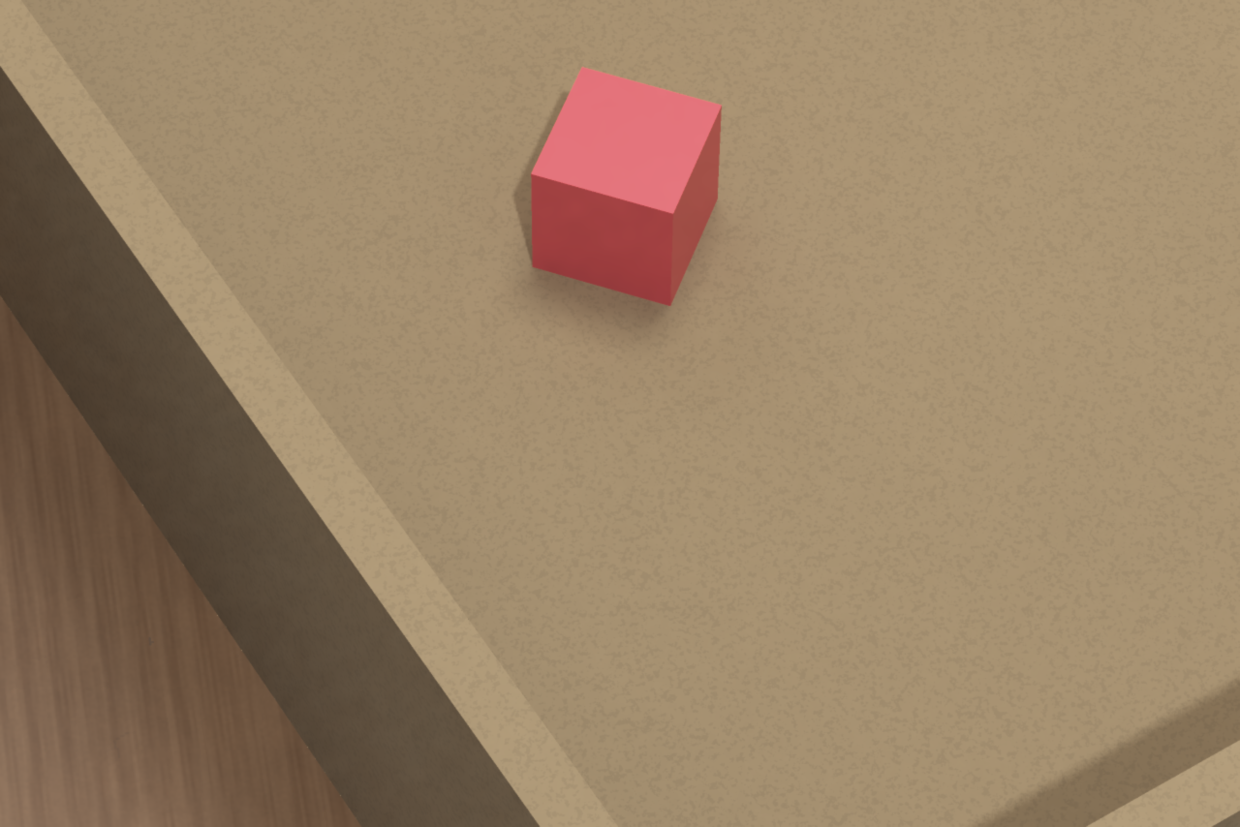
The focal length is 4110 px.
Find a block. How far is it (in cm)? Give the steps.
Position in the image: (625, 186)
Opposite edges: (596, 285), (652, 86)
Size in the image = √((652 − 596)² + (285 − 86)²) = 207 px
Actual size ≈ 3.4 cm
Distance = focal length × actual size / size in the image = 4110 × 3.4 / 207 = 67.5 cm
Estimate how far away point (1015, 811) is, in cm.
61.1
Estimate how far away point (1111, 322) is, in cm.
66.6
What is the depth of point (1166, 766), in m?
0.616
